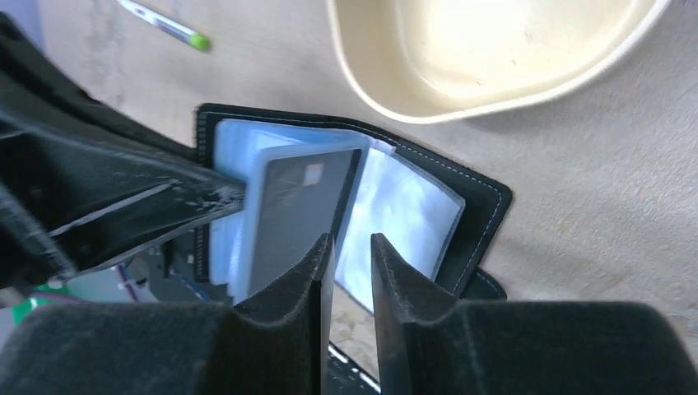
Looking through the camera, point 202,171 is about 159 mm away.
Point 438,332 is at a depth of 45 mm.
From the viewpoint, point 341,215 is farther than point 229,179 by approximately 29 mm.
Looking through the camera, the dark grey credit card at pixel 300,206 is about 167 mm away.
The distance between the lens and point 409,68 is 164 mm.
The distance from the camera to point 253,373 comes out to 51 mm.
The distance from point 229,179 to the dark grey credit card at pixel 300,206 is 34 mm.
In this image, the depth of point 72,215 is roughly 147 mm.
